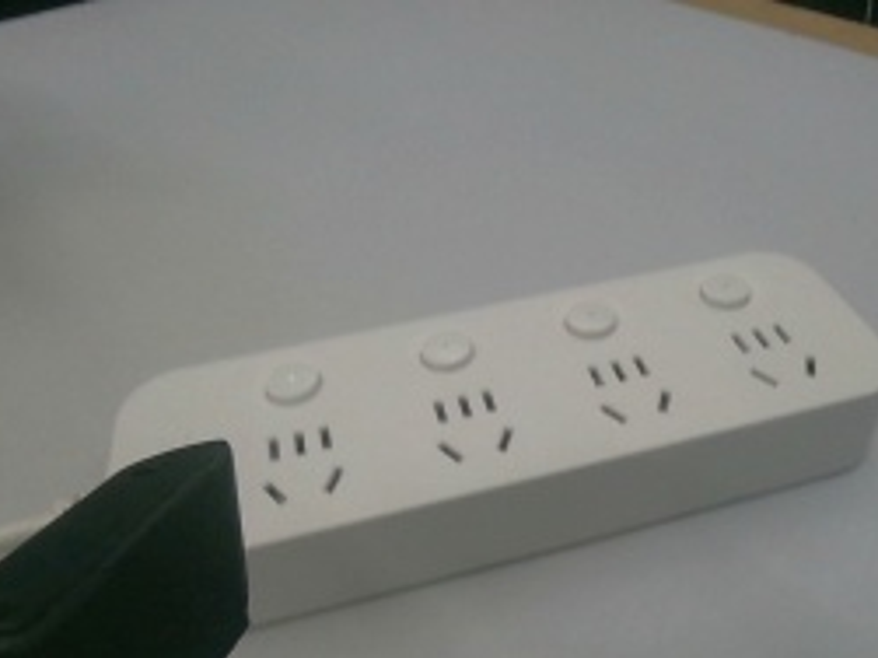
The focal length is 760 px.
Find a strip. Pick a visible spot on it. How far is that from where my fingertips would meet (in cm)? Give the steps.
Where the fingertips would meet: at (566, 463), depth ~ 11.2 cm
Strip: at (519, 428), depth ~ 19.1 cm
Ahead = object depth - fingertip depth = 19.1 - 11.2 = 7.9 cm
Right of the fingertips ~ -0.5 cm
Down from the fingertips ~ -0.4 cm
Total distance = sqrt(ahead**2 + right**2 + down**2) = sqrt(7.9**2 + (-0.5)**2 + (-0.4)**2) = 7.9 cm
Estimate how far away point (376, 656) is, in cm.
18.3
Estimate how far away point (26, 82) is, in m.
0.441
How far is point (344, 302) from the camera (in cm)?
28.3
